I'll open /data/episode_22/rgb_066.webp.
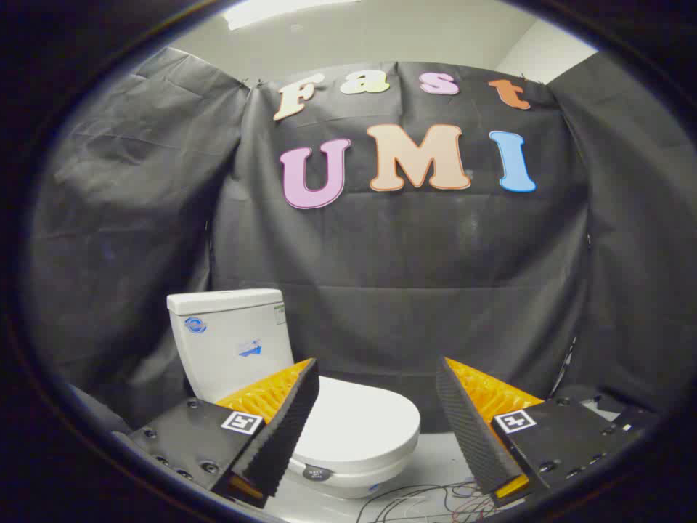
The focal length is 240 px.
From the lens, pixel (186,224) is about 0.747 meters away.
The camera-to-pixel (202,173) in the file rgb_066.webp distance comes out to 0.770 meters.
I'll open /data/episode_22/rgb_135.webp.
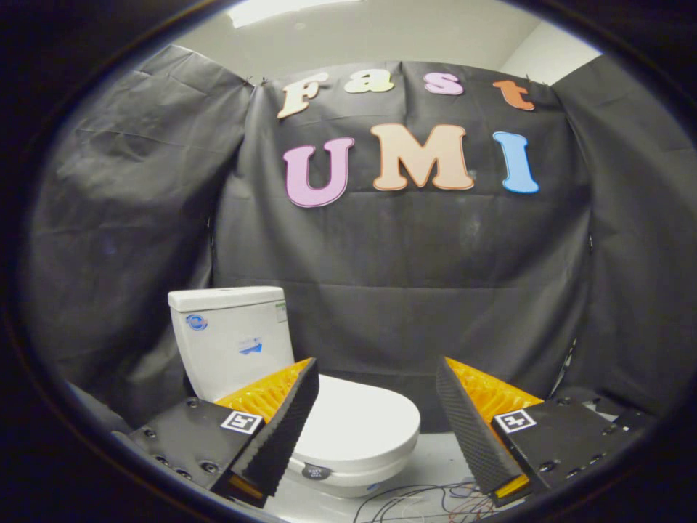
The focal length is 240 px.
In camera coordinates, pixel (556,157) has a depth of 0.599 meters.
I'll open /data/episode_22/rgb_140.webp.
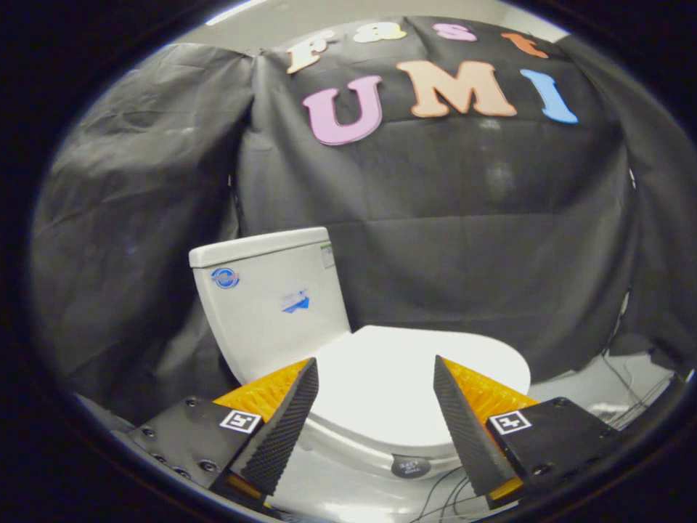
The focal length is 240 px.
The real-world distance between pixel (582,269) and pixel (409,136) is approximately 0.762 meters.
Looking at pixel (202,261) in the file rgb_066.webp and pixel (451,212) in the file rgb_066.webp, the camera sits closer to pixel (451,212) in the file rgb_066.webp.
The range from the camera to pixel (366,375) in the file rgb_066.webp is 0.783 meters.
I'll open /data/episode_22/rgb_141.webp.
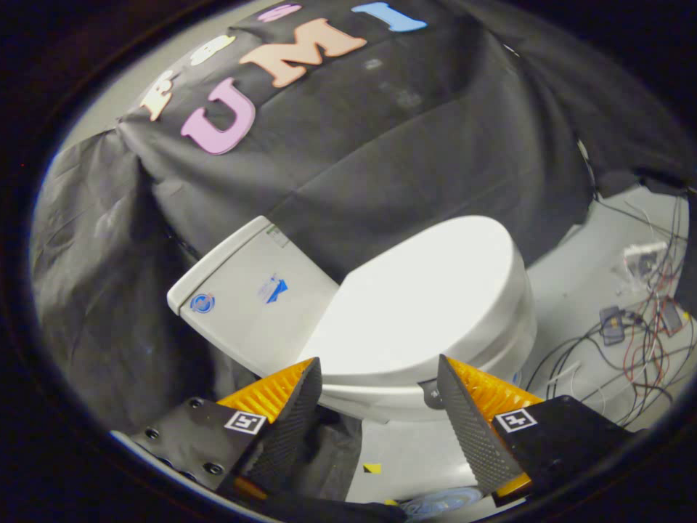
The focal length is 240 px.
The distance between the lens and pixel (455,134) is 0.559 meters.
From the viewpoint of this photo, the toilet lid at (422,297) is 0.277 meters away.
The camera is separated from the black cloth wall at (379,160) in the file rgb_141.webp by 0.632 meters.
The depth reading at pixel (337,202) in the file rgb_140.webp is 0.750 meters.
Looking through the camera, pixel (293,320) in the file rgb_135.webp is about 0.859 meters away.
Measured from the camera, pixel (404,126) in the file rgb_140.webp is 0.614 meters away.
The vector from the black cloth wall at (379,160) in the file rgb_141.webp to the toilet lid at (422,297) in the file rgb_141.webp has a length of 0.527 meters.
